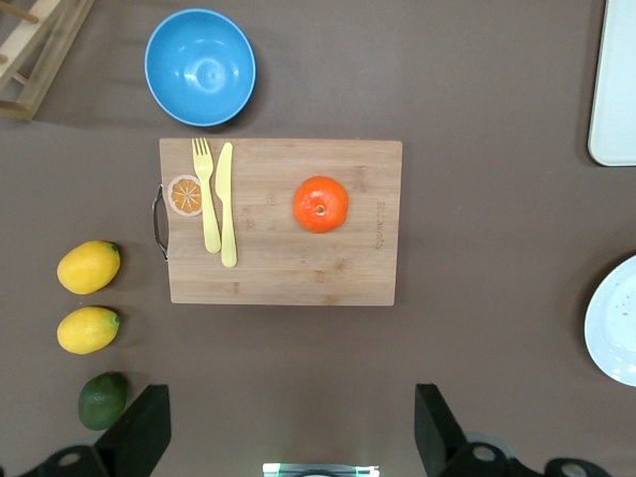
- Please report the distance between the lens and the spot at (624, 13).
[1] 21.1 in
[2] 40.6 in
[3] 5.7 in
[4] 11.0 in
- 1
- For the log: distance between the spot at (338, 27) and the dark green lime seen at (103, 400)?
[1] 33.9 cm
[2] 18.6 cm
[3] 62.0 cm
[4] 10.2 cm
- 3
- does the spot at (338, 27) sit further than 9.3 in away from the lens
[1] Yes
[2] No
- 1
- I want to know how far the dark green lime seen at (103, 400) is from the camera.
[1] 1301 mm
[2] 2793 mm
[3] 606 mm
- 3
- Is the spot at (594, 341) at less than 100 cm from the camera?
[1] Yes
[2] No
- 1
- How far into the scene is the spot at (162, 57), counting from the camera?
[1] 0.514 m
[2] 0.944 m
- 1
